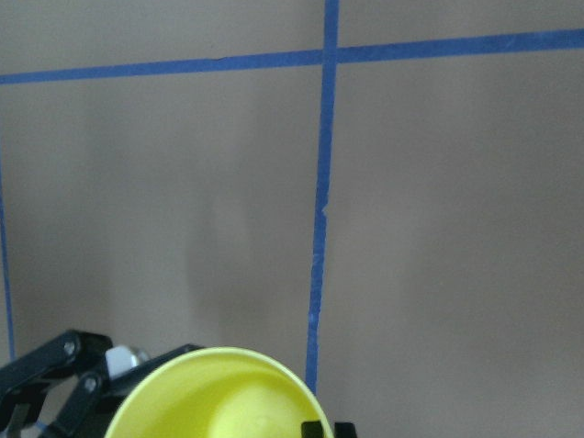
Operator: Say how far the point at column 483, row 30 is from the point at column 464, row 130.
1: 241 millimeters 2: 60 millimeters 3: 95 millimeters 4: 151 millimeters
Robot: 2
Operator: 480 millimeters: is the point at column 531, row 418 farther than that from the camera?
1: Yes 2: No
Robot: 2
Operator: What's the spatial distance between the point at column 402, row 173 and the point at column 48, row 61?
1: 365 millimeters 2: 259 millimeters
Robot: 1
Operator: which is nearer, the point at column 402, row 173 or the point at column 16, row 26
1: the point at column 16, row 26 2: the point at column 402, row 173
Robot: 2
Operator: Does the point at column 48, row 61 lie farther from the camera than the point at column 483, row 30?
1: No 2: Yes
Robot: 2
